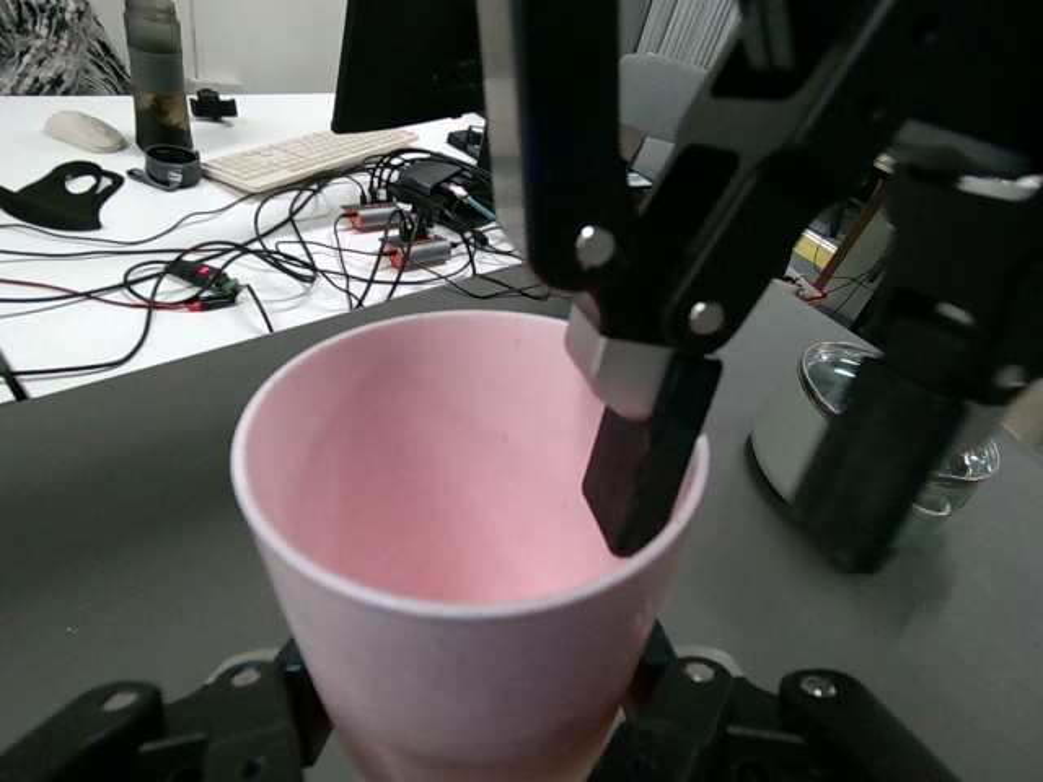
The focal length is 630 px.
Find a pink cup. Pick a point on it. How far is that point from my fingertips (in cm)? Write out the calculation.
Where the fingertips would meet: at (486, 636), depth ≈ 16.4 cm
Pink cup: at (468, 623), depth ≈ 7.0 cm
Ahead = object depth - fingertip depth = 7.0 - 16.4 = -9.4 cm
Right of the fingertips ≈ 0.4 cm
Down from the fingertips ≈ -3.7 cm
Distance = sqrt(ahead^2 + right^2 + down^2) = sqrt((-9.4)^2 + 0.4^2 + (-3.7)^2) = 10.1 cm
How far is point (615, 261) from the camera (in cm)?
9.4
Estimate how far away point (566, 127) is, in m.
0.085
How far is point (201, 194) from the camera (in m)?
0.932
